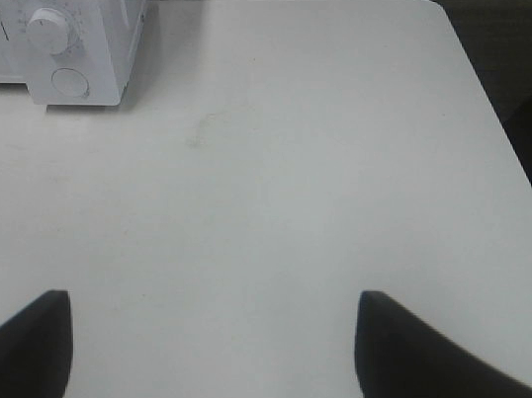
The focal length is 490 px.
Input: I need the approach-axis distance from the fingertips to the microwave at (60, 37).
Output: Something like 37 cm.
Input: Teleop check: in the wrist view, should I jog up or down to line up with the microwave at (60, 37), and how far?
Output: Shift 5 cm up to line up.
Input: Would lining up on the microwave at (60, 37) mean heading right?
Output: No
Input: what's the in-plane offset to the round button at (69, 82) from the tool tip's line
Output: Shift it 14 cm left and 0 cm up.
Input: Would the gripper still be short of the round button at (69, 82) after advancing 70 cm in the direction it points?
Output: No
